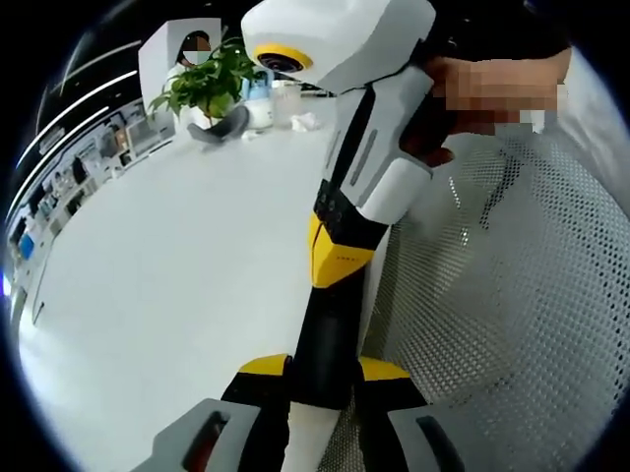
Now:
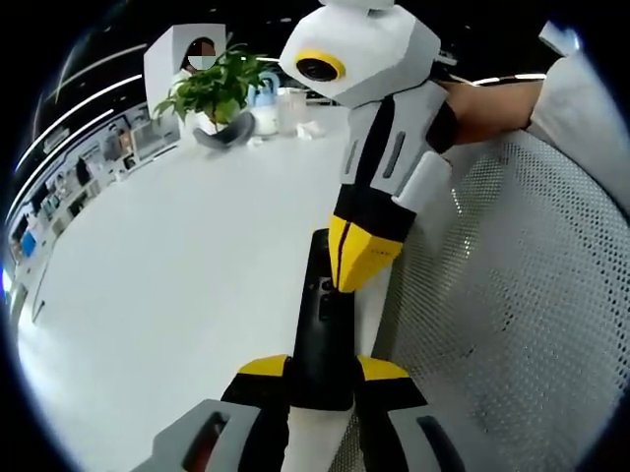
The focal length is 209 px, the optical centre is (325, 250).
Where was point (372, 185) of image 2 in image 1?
moved
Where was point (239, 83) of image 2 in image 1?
[233, 76]
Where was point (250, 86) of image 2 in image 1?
[244, 79]
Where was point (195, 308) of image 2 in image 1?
[194, 305]
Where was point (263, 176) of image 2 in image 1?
[258, 170]
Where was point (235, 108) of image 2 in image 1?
[230, 102]
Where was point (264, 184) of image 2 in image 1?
[259, 178]
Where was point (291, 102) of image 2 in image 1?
[286, 95]
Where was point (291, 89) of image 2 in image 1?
[286, 82]
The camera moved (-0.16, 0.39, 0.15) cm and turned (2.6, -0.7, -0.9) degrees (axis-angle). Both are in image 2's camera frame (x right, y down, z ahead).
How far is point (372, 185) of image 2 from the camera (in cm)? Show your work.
In image 1: it moved, so can't triangulate
Estimated depth ≈ 10.6 cm
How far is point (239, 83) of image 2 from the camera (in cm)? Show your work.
In image 1: (233, 76)
Lens distortion: too large to triangulate
Estimated depth ≈ 39.8 cm
